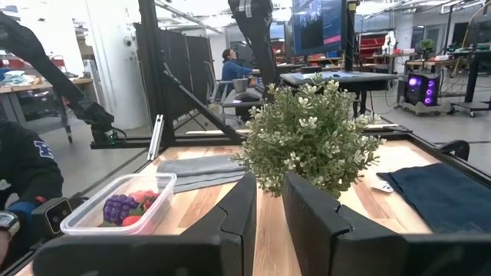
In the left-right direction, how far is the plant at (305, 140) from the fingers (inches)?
right by 2.3

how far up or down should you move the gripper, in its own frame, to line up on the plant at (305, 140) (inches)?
down by 1.9

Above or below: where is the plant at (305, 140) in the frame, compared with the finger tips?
above

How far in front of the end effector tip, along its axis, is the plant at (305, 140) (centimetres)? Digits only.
17.8

